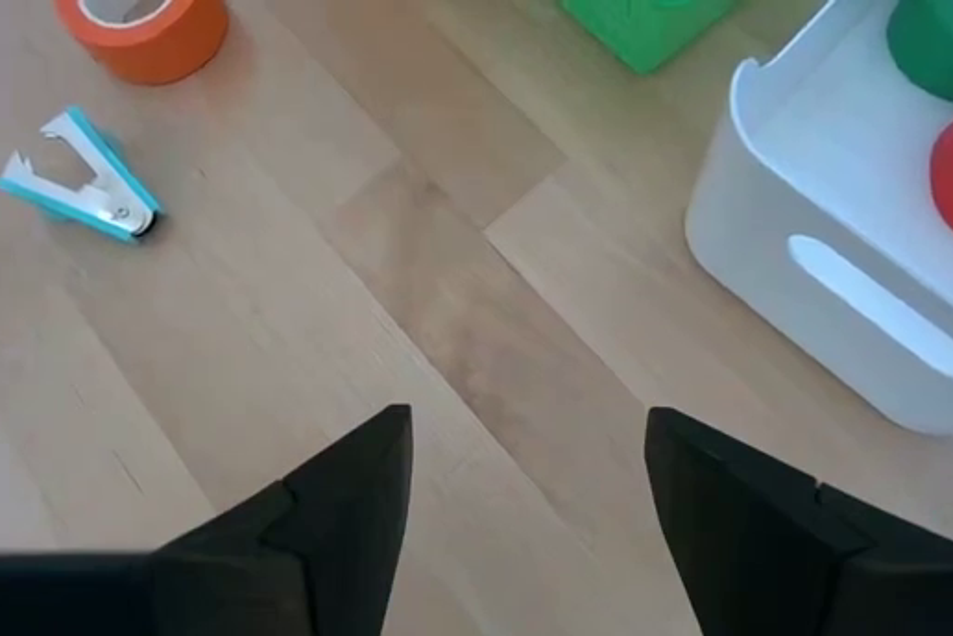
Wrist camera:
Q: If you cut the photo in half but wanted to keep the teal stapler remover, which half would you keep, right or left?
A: left
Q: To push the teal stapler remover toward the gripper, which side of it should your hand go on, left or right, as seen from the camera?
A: left
